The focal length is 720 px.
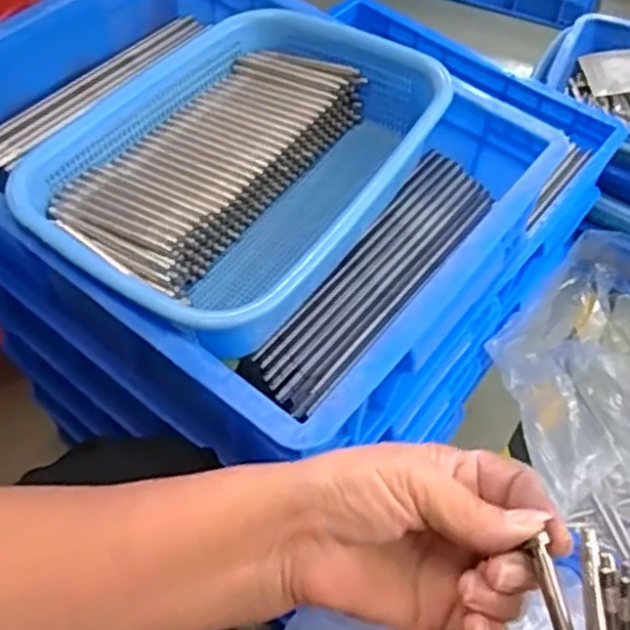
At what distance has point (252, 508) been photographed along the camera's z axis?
0.32m

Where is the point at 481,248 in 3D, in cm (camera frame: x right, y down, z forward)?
(10.5, -4.2, 45.2)

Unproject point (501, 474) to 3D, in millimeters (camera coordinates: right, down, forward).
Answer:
(85, 72, 334)

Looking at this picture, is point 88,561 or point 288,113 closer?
point 88,561

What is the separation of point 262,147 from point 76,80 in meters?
0.19

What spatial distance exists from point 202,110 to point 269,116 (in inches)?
2.07

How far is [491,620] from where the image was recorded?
1.004 feet

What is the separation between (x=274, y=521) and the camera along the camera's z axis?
0.32 metres

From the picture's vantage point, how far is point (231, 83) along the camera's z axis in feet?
1.86

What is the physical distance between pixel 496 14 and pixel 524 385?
2.985ft

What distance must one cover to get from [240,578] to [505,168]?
36.6 cm

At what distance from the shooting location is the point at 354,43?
1.809 ft

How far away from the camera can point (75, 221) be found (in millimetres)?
465

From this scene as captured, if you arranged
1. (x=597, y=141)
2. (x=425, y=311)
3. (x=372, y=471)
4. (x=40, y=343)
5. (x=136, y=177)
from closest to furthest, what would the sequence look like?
(x=372, y=471) < (x=425, y=311) < (x=136, y=177) < (x=40, y=343) < (x=597, y=141)

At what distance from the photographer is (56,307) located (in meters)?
0.52

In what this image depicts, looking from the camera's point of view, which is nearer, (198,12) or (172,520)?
(172,520)

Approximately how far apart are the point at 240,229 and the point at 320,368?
0.12 m

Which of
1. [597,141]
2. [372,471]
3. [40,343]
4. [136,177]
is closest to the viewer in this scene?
[372,471]

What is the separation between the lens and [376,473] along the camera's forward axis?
31.4 centimetres

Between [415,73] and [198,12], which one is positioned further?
[198,12]

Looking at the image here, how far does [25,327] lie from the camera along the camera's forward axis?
640 millimetres

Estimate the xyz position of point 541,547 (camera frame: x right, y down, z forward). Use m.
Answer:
(0.092, 0.093, 0.298)
